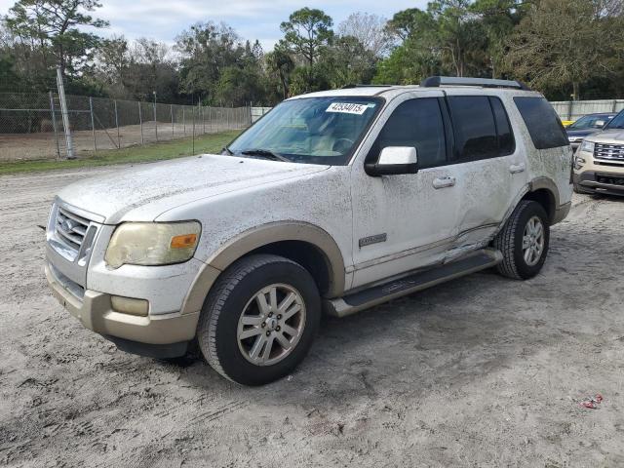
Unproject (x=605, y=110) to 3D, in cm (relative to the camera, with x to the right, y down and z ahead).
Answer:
(1906, -800, 3488)

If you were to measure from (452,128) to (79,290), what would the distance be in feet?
10.1

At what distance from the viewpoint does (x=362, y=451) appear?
274 cm

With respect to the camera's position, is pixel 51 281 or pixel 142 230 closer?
pixel 142 230

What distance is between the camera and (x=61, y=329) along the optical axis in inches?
165

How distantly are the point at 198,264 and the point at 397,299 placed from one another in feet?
7.97

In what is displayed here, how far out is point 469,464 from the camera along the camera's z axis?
104 inches

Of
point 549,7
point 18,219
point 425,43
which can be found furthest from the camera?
point 425,43

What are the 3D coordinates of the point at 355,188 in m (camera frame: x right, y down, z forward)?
(0.29, -0.31, 3.62)

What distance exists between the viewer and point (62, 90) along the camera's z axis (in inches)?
725

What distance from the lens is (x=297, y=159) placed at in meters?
3.85

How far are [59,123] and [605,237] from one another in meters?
31.3

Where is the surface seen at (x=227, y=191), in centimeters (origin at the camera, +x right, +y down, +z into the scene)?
(-50, -25, 317)

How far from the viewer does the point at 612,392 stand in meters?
3.27

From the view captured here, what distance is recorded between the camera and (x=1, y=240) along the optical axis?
22.4 ft

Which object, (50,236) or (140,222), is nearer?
(140,222)

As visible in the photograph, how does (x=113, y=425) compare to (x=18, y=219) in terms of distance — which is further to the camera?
(x=18, y=219)

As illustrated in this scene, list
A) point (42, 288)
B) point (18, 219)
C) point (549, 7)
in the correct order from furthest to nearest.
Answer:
point (549, 7) → point (18, 219) → point (42, 288)

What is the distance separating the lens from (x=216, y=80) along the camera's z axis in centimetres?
7812

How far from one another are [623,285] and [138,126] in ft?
98.2

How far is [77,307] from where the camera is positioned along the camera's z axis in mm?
3096

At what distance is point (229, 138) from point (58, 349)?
29065mm

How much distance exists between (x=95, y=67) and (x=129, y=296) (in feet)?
190
